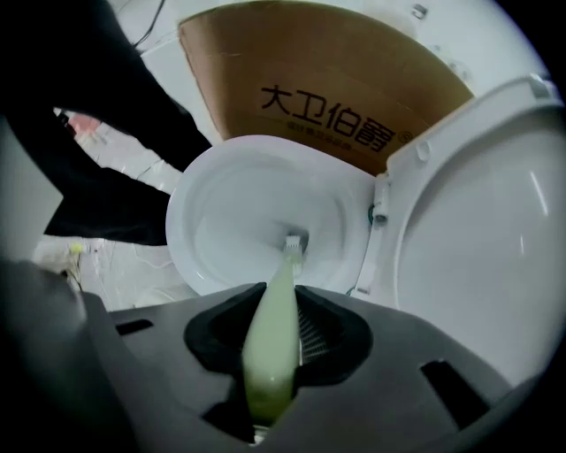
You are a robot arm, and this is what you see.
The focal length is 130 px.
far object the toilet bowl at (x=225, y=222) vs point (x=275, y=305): toilet bowl at (x=225, y=222)
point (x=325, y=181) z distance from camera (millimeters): 289
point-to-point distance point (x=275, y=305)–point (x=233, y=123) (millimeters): 523
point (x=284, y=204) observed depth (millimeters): 378
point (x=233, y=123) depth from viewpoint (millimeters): 381
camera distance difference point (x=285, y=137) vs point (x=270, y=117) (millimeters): 53
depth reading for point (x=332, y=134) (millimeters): 307
